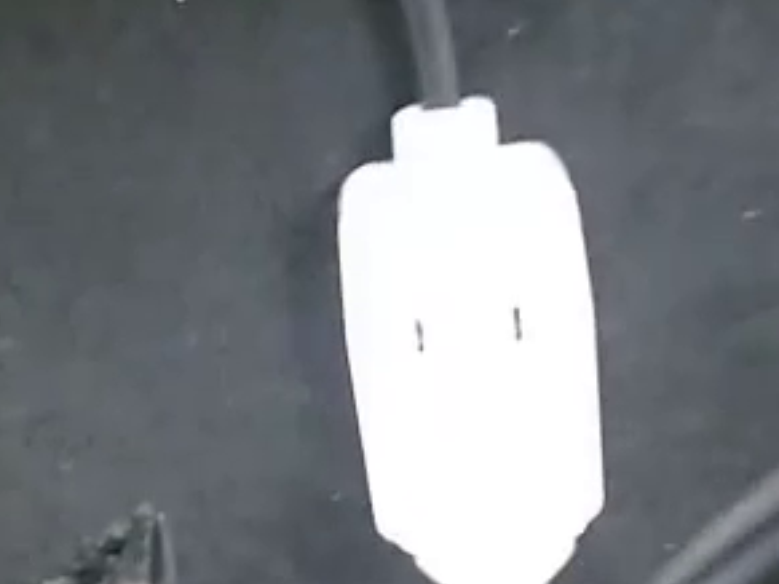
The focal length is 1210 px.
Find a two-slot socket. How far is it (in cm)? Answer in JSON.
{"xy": [472, 354], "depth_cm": 15.0}
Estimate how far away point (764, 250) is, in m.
0.164
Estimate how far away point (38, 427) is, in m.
0.182
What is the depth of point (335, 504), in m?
0.187
